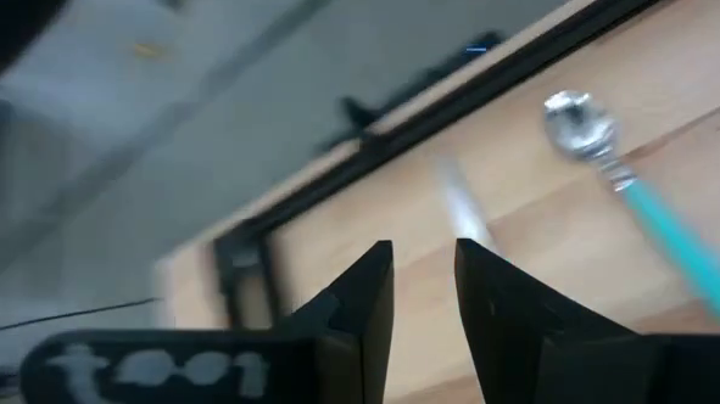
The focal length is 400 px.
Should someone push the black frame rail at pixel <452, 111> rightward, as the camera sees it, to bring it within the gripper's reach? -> No
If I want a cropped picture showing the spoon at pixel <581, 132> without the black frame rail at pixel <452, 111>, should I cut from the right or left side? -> Left
